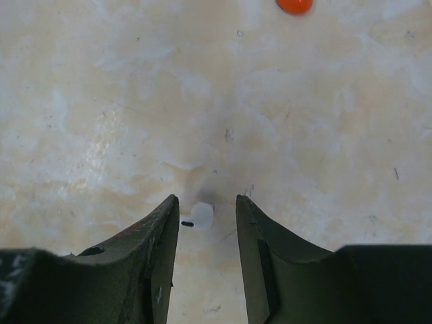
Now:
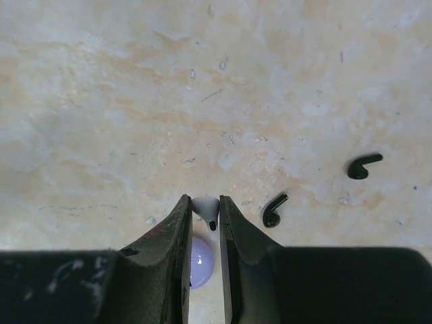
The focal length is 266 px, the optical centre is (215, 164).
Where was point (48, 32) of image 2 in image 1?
[47, 171]
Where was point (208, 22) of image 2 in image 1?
[226, 148]
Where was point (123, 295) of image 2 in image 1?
on the gripper
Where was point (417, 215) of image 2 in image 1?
out of view
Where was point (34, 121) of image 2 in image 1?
hidden
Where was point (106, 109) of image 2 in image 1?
hidden
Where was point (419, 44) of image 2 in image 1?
out of view
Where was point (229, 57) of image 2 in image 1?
[254, 184]
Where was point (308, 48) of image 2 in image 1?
[352, 167]
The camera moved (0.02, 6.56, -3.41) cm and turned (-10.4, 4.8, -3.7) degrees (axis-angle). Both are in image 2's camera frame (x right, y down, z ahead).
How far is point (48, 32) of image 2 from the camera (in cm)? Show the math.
Same point in image 1: (47, 171)
Lens distortion: small
With the camera's turn undone = (47, 171) rotated by (10.4, -4.8, 3.7) degrees = (12, 109)
Disparity in y = 109 - 32 = 77 px
Pixels from centre = 109 - 164 = -55 px
Depth = (focal length × move down - pixels from centre × move ahead) / disparity = (266 × 6.56 - (-55) × (-3.41)) / 77 = (1744.96 - 187.55) / 77 = 1557.41 / 77 = 20.2 cm
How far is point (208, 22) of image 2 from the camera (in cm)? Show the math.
Same point in image 1: (226, 148)
Lens distortion: small
With the camera's turn undone = (226, 148) rotated by (10.4, -4.8, 3.7) degrees = (206, 99)
Disparity in y = 99 - 22 = 77 px
Pixels from centre = 99 - 164 = -65 px
Depth = (focal length × move down - pixels from centre × move ahead) / disparity = (266 × 6.56 - (-65) × (-3.41)) / 77 = (1744.96 - 221.65) / 77 = 1523.31 / 77 = 19.8 cm
